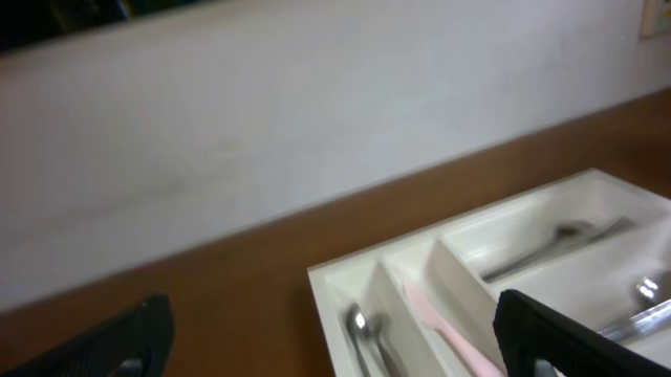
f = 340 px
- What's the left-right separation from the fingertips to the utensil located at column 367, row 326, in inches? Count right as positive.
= 1.4
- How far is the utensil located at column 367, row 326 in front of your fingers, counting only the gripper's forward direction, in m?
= 0.220
